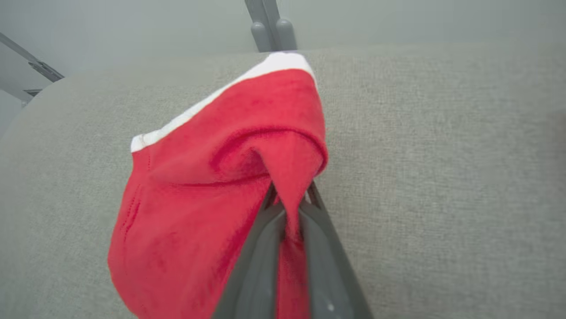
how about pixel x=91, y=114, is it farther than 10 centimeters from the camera Yes
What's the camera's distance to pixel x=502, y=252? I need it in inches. ~5.4 inches
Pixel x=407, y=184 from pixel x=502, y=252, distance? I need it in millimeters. ~71 millimeters
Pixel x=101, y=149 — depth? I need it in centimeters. ~25.9 centimeters
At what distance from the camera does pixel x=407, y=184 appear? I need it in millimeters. ~167 millimeters
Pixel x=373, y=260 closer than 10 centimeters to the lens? No
